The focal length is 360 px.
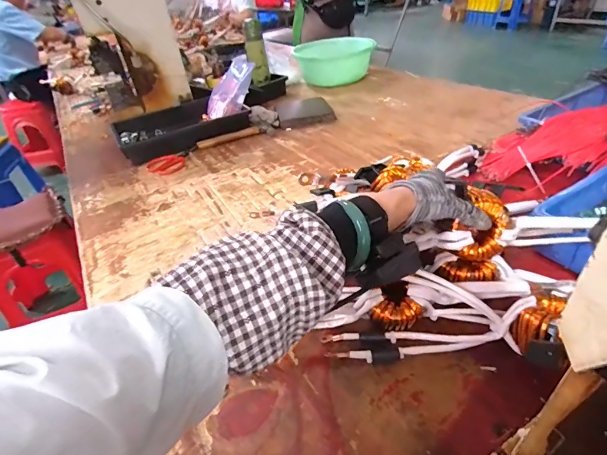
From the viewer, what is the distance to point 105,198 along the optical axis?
2.740 feet

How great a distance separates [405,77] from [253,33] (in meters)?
0.560

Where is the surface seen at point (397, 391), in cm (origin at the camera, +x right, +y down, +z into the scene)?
(10.5, 18.2, 39.7)

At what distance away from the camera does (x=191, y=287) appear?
9.17 inches

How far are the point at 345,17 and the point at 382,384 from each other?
2205mm

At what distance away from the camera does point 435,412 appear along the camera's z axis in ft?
1.236

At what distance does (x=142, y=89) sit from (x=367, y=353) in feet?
3.879

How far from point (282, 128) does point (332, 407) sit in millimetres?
813

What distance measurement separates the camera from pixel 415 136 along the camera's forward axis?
90.5cm

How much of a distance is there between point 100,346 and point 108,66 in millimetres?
1219

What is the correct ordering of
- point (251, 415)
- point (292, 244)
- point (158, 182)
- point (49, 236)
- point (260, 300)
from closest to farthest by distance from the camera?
point (260, 300) < point (292, 244) < point (251, 415) < point (158, 182) < point (49, 236)

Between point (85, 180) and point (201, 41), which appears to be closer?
point (85, 180)

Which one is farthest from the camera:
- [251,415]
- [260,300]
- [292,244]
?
[251,415]

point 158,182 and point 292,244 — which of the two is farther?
point 158,182

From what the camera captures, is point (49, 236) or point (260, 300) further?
point (49, 236)

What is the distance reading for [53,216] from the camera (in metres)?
1.309

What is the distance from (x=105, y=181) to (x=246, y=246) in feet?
2.569

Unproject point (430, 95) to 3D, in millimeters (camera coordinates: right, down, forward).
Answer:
(393, -411, 1118)

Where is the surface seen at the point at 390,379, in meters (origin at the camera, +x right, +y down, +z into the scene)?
(0.100, 0.174, 0.409)

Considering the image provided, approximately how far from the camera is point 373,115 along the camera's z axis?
105.6cm

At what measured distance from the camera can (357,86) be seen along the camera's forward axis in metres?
1.346

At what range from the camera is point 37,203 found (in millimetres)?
1401

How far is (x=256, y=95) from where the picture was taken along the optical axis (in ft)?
3.935
